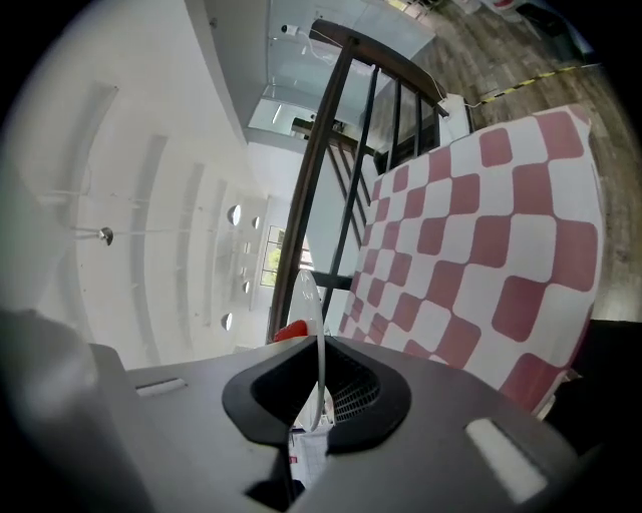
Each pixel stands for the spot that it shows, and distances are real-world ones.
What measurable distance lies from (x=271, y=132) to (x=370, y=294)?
3.528m

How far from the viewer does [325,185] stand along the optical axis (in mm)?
1940

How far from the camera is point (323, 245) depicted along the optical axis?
2006mm

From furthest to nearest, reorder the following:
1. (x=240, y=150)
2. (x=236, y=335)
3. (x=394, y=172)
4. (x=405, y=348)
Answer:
(x=236, y=335)
(x=240, y=150)
(x=394, y=172)
(x=405, y=348)

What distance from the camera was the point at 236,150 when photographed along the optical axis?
2.343m

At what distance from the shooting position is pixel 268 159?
9.519 feet

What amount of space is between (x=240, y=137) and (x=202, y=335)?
5.596 meters

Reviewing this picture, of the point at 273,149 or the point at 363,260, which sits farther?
the point at 273,149

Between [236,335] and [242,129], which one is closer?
[242,129]

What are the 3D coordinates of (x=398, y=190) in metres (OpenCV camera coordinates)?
(0.230, -0.206, 0.400)

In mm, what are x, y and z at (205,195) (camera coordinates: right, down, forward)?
(-3007, -1655, 3176)

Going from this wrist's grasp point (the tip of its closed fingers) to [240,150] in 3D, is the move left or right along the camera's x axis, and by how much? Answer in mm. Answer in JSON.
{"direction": "left", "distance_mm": 1576}

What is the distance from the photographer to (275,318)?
593mm

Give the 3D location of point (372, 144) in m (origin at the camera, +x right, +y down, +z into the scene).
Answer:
(0.836, -1.889, 2.063)

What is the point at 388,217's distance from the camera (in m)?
0.432

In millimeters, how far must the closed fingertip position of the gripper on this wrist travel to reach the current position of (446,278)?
272

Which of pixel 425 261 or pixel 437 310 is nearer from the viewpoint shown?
pixel 437 310

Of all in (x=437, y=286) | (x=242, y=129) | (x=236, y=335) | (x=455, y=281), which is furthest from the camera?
(x=236, y=335)

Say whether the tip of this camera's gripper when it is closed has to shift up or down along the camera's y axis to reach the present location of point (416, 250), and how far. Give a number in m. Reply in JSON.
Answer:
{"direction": "up", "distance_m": 0.073}

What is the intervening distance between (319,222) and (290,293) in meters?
1.512

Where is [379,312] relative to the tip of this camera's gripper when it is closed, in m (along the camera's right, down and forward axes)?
(0.170, 0.094, 0.290)

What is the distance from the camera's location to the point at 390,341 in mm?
332

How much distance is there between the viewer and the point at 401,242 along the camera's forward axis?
0.367 m

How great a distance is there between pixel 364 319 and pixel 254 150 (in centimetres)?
360.6

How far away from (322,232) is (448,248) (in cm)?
179.5

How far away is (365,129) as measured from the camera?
582 mm

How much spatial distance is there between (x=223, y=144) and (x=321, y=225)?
245.6 centimetres
